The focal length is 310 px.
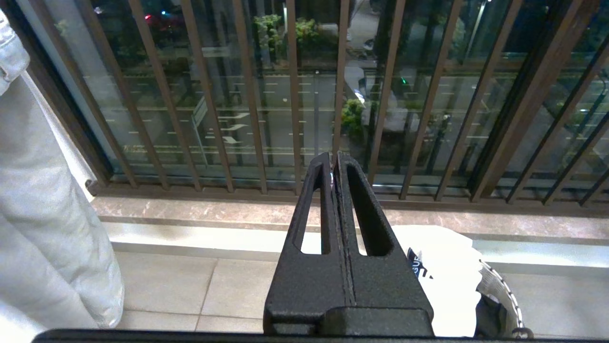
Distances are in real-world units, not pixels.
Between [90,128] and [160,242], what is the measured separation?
54.9 centimetres

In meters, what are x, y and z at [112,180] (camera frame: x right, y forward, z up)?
(-0.769, 1.242, -0.023)

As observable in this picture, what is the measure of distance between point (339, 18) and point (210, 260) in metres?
1.098

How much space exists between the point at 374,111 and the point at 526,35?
406 millimetres

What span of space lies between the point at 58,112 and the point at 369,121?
96.5cm

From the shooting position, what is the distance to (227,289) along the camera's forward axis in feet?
4.198

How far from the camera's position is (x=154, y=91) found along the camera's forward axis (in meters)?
0.938

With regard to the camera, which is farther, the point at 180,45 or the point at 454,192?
the point at 454,192

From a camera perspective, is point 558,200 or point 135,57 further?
point 558,200

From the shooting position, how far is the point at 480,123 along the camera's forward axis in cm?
93.5

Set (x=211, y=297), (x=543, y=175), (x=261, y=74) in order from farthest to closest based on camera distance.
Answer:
1. (x=211, y=297)
2. (x=543, y=175)
3. (x=261, y=74)

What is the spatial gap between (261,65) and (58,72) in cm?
62.4

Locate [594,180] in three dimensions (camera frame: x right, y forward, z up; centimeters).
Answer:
(101.7, 106.3, -2.0)

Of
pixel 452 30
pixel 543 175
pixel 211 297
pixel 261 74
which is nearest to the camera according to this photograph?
pixel 452 30

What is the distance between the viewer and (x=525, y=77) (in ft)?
2.682

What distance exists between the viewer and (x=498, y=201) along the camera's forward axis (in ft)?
3.723

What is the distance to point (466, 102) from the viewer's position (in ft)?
2.890

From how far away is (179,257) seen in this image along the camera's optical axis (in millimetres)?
1381

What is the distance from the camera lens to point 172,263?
1.364 metres

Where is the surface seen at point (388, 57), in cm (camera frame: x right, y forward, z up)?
(22.1, 79.1, 30.1)

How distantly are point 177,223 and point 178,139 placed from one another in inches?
13.65

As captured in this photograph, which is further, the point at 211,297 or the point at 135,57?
the point at 211,297

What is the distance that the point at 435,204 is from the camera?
1.146m
